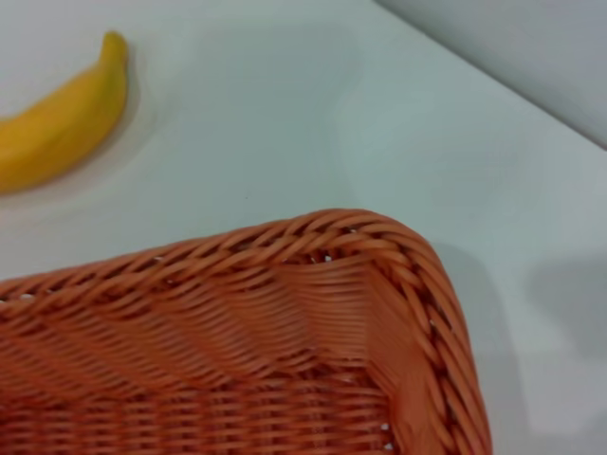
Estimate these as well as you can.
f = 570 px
range to point (240, 191)	32.3 cm
sensor-to-point (502, 107) distance	33.7 cm
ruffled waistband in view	false
